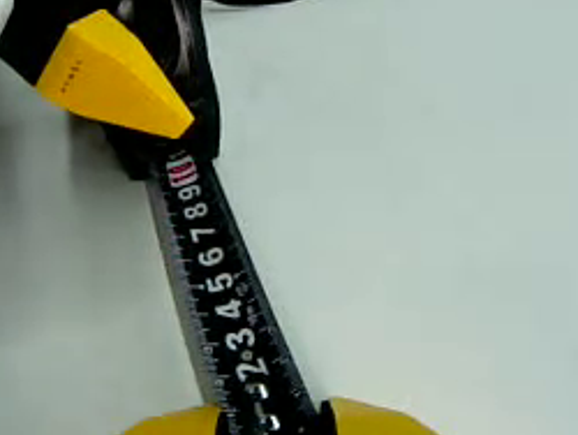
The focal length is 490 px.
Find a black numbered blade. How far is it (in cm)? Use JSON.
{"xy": [250, 378], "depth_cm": 11.8}
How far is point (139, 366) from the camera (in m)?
0.135
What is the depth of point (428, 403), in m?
0.122
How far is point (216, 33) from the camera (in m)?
0.252
